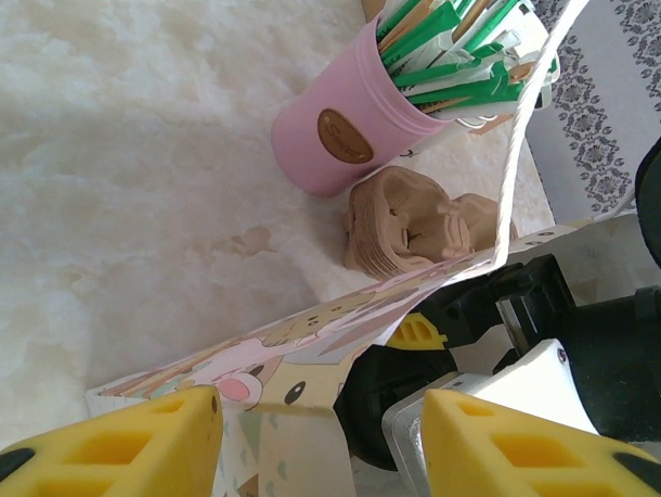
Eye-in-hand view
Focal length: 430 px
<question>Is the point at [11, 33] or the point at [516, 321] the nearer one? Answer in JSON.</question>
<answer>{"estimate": "point at [516, 321]"}</answer>
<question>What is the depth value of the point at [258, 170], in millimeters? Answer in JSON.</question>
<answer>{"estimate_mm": 408}</answer>
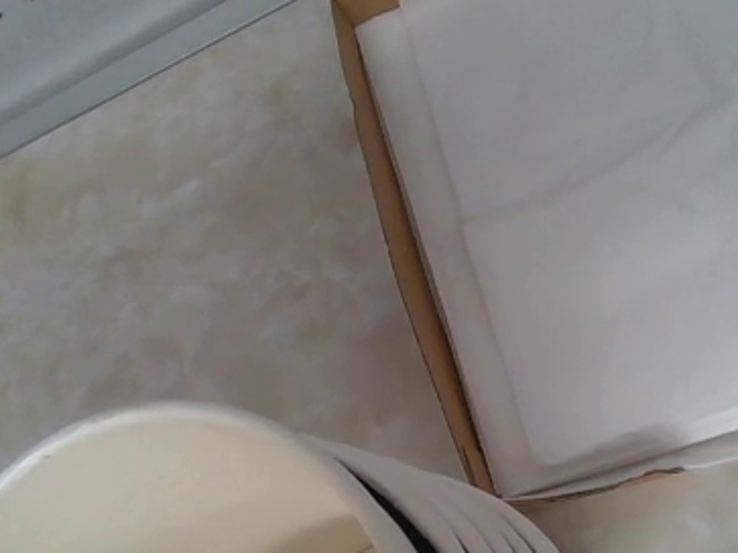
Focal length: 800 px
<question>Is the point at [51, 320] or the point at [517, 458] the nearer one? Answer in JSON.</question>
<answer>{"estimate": "point at [517, 458]"}</answer>
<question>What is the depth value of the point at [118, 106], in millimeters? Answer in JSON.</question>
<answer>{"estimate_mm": 431}</answer>
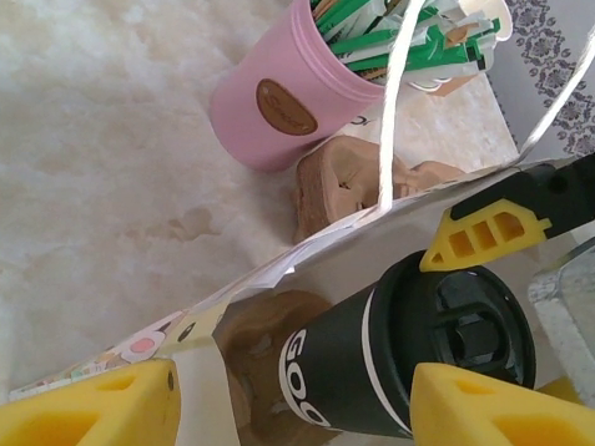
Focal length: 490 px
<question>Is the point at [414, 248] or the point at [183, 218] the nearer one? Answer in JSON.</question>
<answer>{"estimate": "point at [414, 248]"}</answer>
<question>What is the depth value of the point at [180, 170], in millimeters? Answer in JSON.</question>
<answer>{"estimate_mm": 414}</answer>
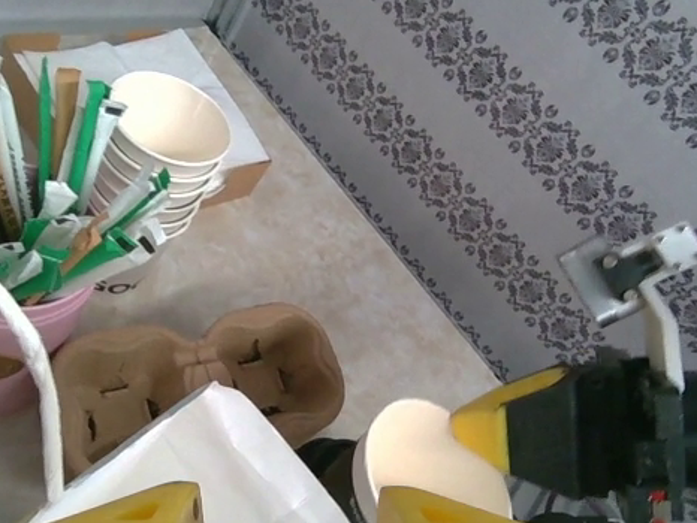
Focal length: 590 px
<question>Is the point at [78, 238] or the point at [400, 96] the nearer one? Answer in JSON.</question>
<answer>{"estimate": "point at [78, 238]"}</answer>
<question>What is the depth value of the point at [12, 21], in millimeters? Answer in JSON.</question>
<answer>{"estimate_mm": 653}</answer>
